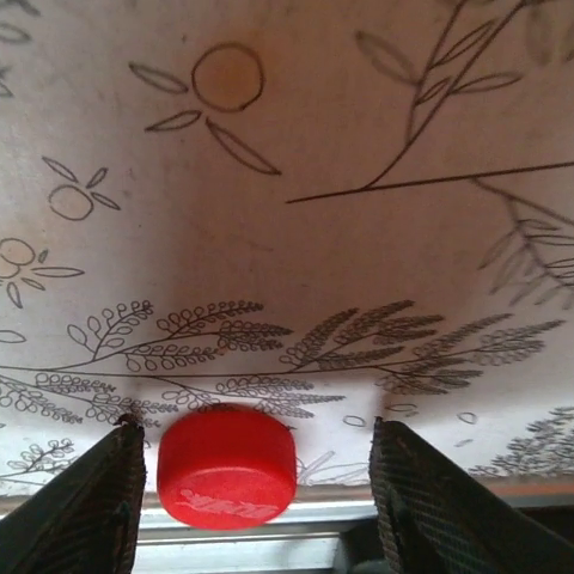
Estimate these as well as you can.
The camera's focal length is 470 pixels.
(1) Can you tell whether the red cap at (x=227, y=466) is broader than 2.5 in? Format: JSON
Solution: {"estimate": false}
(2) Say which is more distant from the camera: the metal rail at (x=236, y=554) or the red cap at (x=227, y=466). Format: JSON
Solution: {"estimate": "metal rail"}
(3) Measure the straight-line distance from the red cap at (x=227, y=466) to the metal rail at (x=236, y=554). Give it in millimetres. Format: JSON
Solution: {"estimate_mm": 60}
